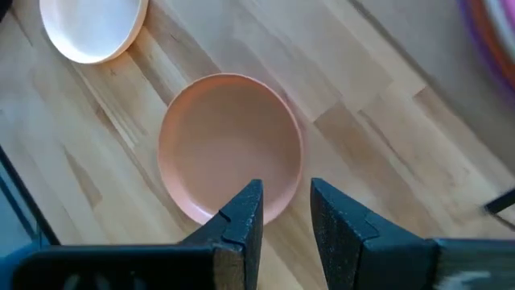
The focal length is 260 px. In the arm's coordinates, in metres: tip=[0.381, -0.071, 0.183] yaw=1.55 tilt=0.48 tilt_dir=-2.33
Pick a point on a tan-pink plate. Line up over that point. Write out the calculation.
Tan-pink plate: pixel (231, 139)
Spot straight below the gripper: (333, 155)
Offset right in the image ≈ -0.122 m
Offset up in the image ≈ 0.016 m
Image right, in the arm's axes = (cos(yaw), sin(yaw)) = (cos(1.55), sin(1.55)) = (0.021, 1.000)
Image up, in the arm's axes = (-sin(yaw), cos(yaw)) = (-1.000, 0.021)
Move = offset right × image right + offset up × image up = -0.122 × (0.021, 1.000) + 0.016 × (-1.000, 0.021) = (-0.019, -0.122) m
New position = tip + move = (0.381, -0.071) + (-0.019, -0.122) = (0.362, -0.193) m
Length of the move = √((-0.019)² + (-0.122)²) = 0.123 m
Lined up before moving (within 0.02 m)? 0.123 ≥ 0.02, so no
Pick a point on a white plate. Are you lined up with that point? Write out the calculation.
White plate: pixel (92, 26)
Spot straight below the gripper: (333, 155)
Offset right in the image ≈ -0.342 m
Offset up in the image ≈ 0.179 m
Image right, in the arm's axes = (cos(yaw), sin(yaw)) = (cos(1.55), sin(1.55)) = (0.021, 1.000)
Image up, in the arm's axes = (-sin(yaw), cos(yaw)) = (-1.000, 0.021)
Move = offset right × image right + offset up × image up = -0.342 × (0.021, 1.000) + 0.179 × (-1.000, 0.021) = (-0.186, -0.338) m
New position = tip + move = (0.381, -0.071) + (-0.186, -0.338) = (0.195, -0.409) m
Length of the move = √((-0.186)² + (-0.338)²) = 0.386 m
Lined up (within 0.02 m)? 0.386 ≥ 0.02, so no
